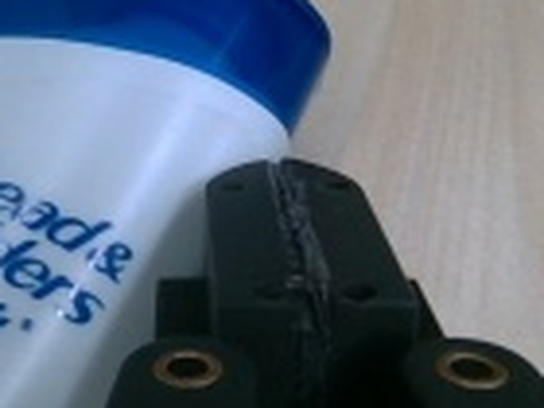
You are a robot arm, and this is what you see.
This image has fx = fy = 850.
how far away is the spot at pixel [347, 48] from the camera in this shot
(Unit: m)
About 0.157 m.
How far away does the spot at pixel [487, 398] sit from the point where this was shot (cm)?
About 6.9 cm.
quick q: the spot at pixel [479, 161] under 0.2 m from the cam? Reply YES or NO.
YES
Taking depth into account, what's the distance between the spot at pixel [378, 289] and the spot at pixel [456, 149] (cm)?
Roughly 8.0 cm.
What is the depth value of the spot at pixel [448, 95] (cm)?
I'd estimate 15.8 cm.
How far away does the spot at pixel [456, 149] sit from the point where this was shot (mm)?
The camera is 153 mm from the spot at pixel [456, 149].
